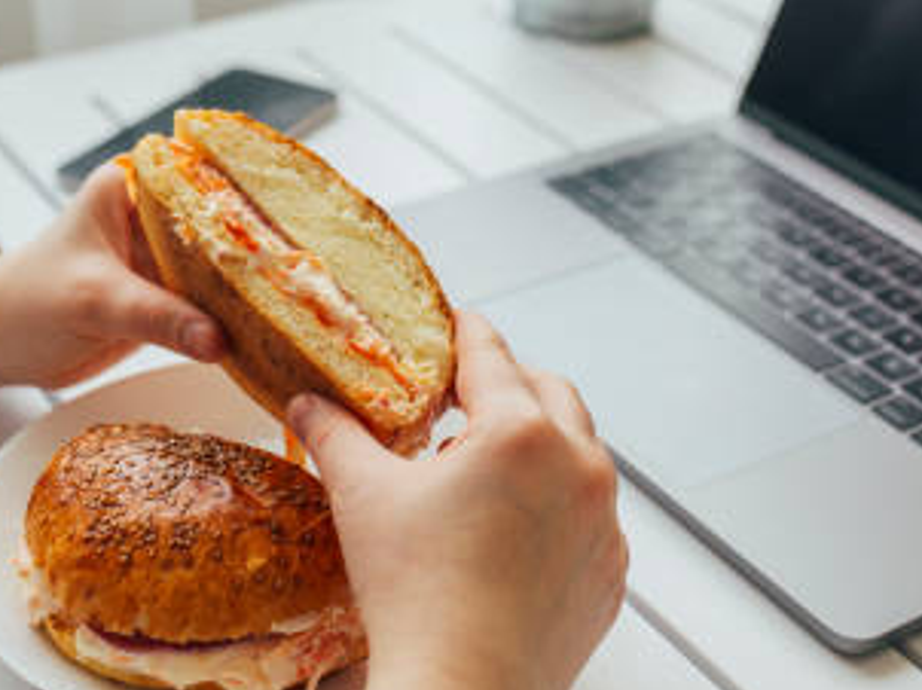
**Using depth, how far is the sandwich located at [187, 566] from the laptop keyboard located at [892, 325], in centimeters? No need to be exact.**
32 centimeters

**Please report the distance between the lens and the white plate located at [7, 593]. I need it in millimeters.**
758 millimeters

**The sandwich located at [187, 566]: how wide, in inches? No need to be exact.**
4 inches

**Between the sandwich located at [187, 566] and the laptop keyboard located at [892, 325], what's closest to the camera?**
the sandwich

